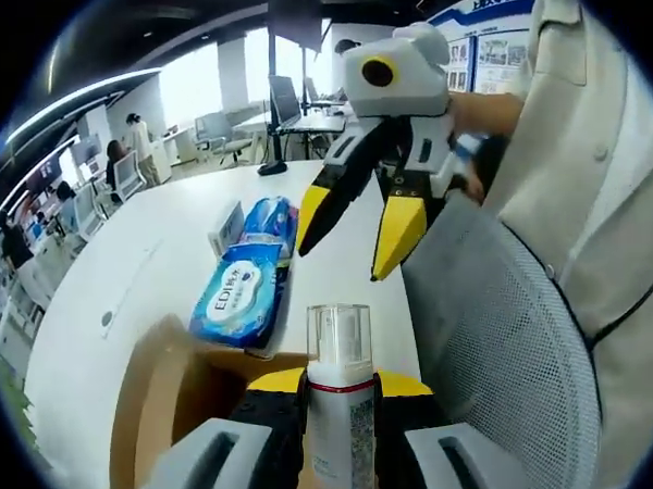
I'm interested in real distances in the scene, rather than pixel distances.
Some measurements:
Prompt: Compute the norm of the vector from the spot at (x=372, y=379) to the spot at (x=284, y=85). Reply in plain English.
Response: The distance of the spot at (x=372, y=379) from the spot at (x=284, y=85) is about 114.3 cm.

Prompt: Kindly provide the distance between the spot at (x=514, y=275) and the spot at (x=226, y=208). Reply in plain English.
Response: The real-world distance between the spot at (x=514, y=275) and the spot at (x=226, y=208) is approximately 49.9 cm.

Prompt: What's the distance between the spot at (x=300, y=278) and the spot at (x=210, y=368)? Reply in plain English.
Response: The distance of the spot at (x=300, y=278) from the spot at (x=210, y=368) is about 20.5 cm.

Prompt: Range to the spot at (x=300, y=278)? Reply in plain English.
Response: Relative to the camera, the spot at (x=300, y=278) sits at a depth of 36.7 cm.

Prompt: Distance of the spot at (x=372, y=379) from the lens? Reply in plain English.
Response: The depth at the spot at (x=372, y=379) is 9.4 cm.

Prompt: Which one is more in the foreground, the spot at (x=284, y=85) or the spot at (x=158, y=304)? Reply in plain English.
Response: In the comparison between the spot at (x=284, y=85) and the spot at (x=158, y=304), the closer to the camera is the spot at (x=158, y=304).

Prompt: How far off is the spot at (x=226, y=208) from whoever took this picture? Reply in plain English.
Response: The photo places the spot at (x=226, y=208) at a depth of 44.5 cm.

Prompt: Give the depth of the spot at (x=210, y=368) relative to the camera. Reply in plain English.
Response: Seen from the camera, the spot at (x=210, y=368) lies at a depth of 19.5 cm.

